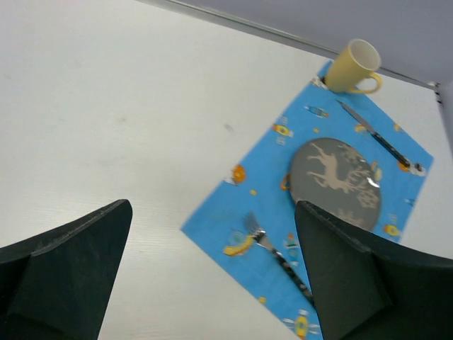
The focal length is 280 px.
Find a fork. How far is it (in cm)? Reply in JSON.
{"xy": [257, 231], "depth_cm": 48.2}
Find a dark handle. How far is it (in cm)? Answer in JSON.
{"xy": [378, 137], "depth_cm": 64.3}
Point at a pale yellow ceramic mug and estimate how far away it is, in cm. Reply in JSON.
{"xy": [356, 64], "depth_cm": 56.4}
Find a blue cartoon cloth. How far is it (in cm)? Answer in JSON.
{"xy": [255, 188], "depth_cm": 51.0}
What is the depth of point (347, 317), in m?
0.088
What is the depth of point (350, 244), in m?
0.086
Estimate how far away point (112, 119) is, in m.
0.474
